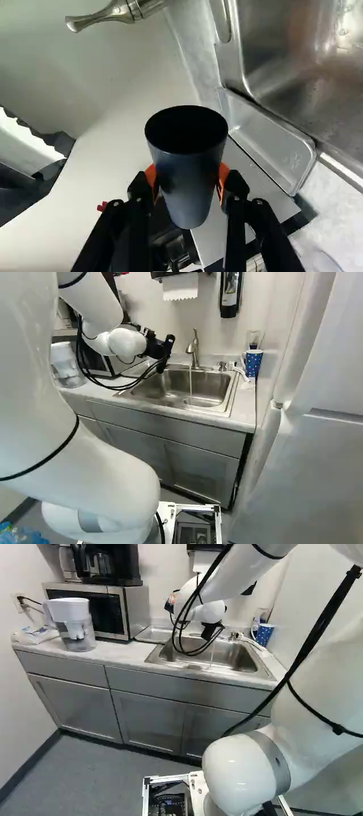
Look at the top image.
Which lies at the greater depth: the point at column 104, row 82 or the point at column 295, row 114?
point at column 104, row 82
depth of the shallow silver metal tray at column 269, row 144
(in centimeters) Digits only.
38.4
I'd like the distance from the camera to the point at column 63, row 40. (in centimeters) Digits only.
30.4
Please tell me the depth of the point at column 109, row 54 as seen from the camera. (in centimeters) Digits only.
34.9
